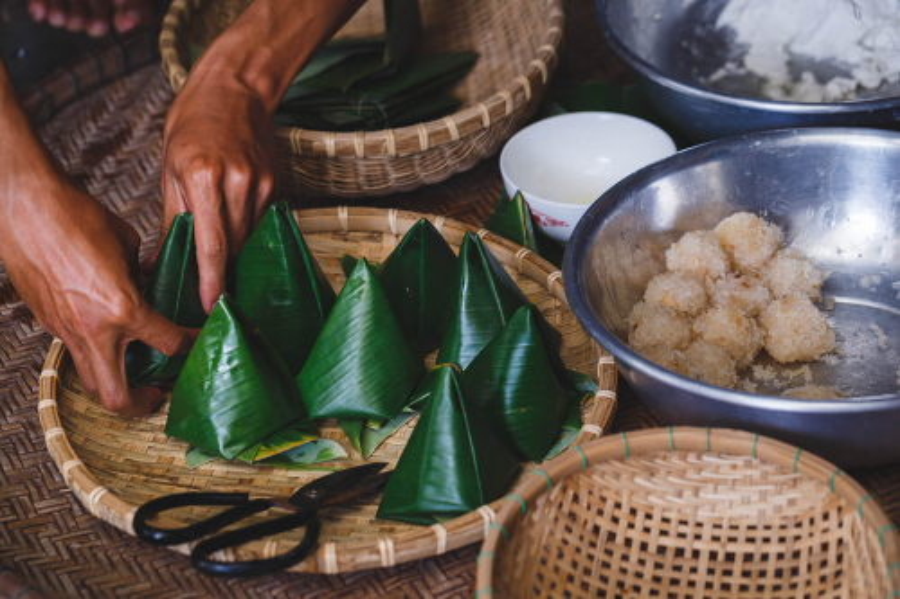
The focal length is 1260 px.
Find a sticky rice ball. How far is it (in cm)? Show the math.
Location: (796, 330)
Edge pixels: (764, 310), (828, 351)
Apparent span = √((828 − 764)² + (351 − 310)²) = 76 px
Physical span ≈ 5.2 cm
Depth = focal length × physical span / apparent span = 1260 × 5.2 / 76 = 86.2 cm
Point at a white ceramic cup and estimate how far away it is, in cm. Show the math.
Location: (576, 162)
Edge pixels: (506, 191), (659, 128)
Apparent span = √((659 − 506)² + (191 − 128)²) = 165 px
Physical span ≈ 14.1 cm
Depth = focal length × physical span / apparent span = 1260 × 14.1 / 165 = 107.7 cm
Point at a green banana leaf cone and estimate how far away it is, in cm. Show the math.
Location: (170, 303)
Edge pixels: (148, 384), (189, 214)
Apparent span = √((189 − 148)² + (384 − 214)²) = 175 px
Physical span ≈ 12.2 cm
Depth = focal length × physical span / apparent span = 1260 × 12.2 / 175 = 87.8 cm
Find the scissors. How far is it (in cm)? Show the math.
Location: (261, 529)
Edge pixels: (141, 538), (386, 481)
Apparent span = √((386 − 141)² + (538 − 481)²) = 252 px
Physical span ≈ 15.2 cm
Depth = focal length × physical span / apparent span = 1260 × 15.2 / 252 = 76.0 cm
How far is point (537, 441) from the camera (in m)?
0.803
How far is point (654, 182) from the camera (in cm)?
90.4
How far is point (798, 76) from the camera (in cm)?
107.6
